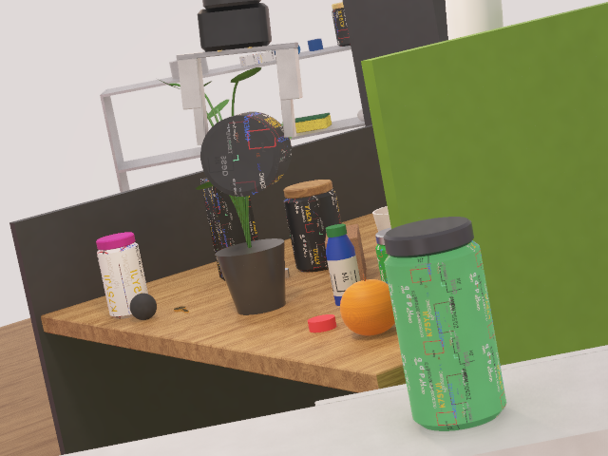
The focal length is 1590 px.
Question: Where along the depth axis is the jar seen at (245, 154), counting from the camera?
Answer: 1.71 m.

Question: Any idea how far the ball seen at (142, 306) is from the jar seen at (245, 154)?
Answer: 0.83 m.

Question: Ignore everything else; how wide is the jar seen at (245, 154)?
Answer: 0.10 m.

